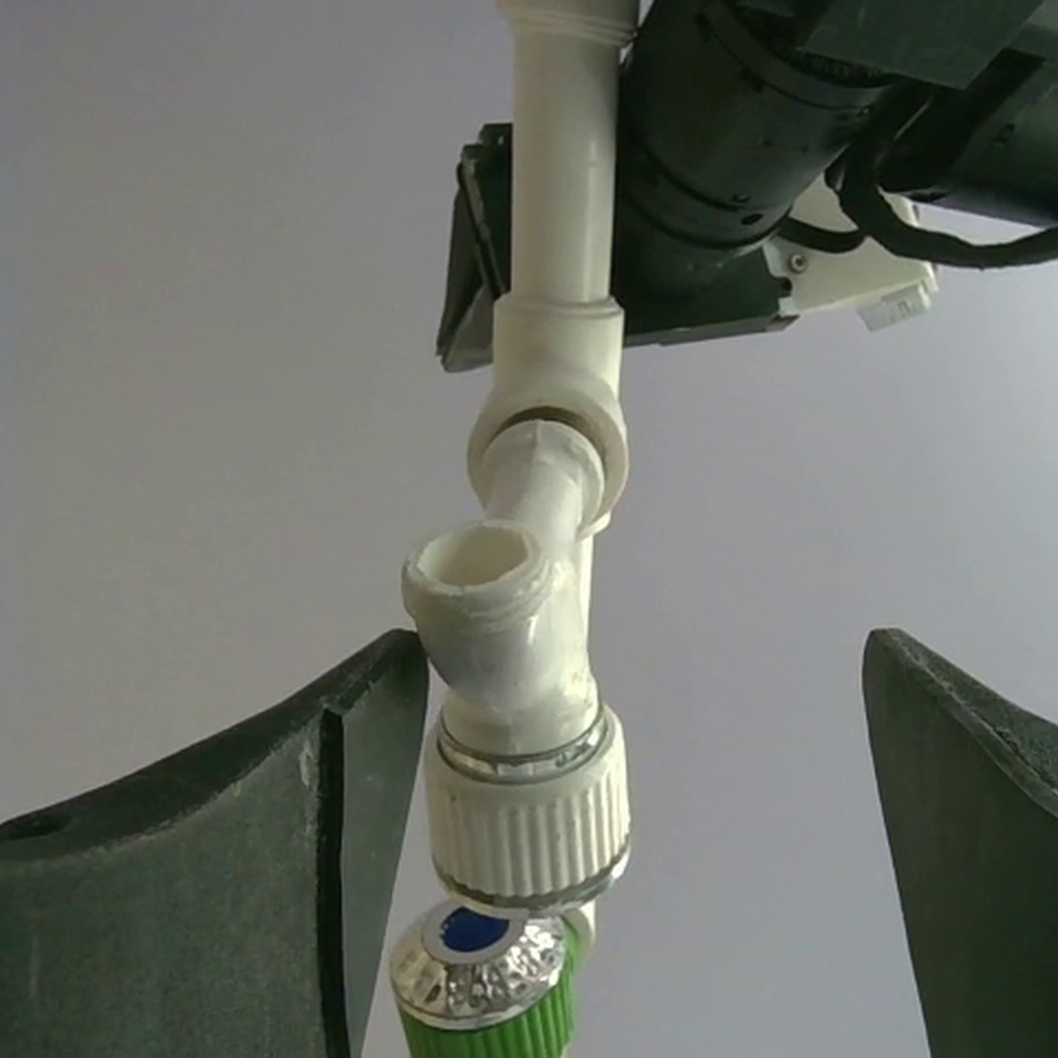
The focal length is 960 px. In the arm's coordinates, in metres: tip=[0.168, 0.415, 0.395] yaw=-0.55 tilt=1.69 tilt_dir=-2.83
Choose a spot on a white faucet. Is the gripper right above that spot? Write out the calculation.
White faucet: pixel (523, 662)
Spot straight below the gripper: (533, 645)
Gap right in the image ≈ -0.002 m
Gap up in the image ≈ 0.003 m
Image right, in the arm's axes = (cos(yaw), sin(yaw)) = (cos(-0.55), sin(-0.55)) = (0.853, -0.523)
Image up, in the arm's axes = (-sin(yaw), cos(yaw)) = (0.523, 0.853)
Move = gap right · image right + gap up · image up = -0.002 · (0.853, -0.523) + 0.003 · (0.523, 0.853) = (0.000, 0.004) m
Goal = tip + move = (0.168, 0.415) + (0.000, 0.004) = (0.168, 0.419) m
Distance to move = √(0.000² + 0.004²) = 0.004 m
Lined up (within 0.02 m)? 0.004 < 0.02, so yes
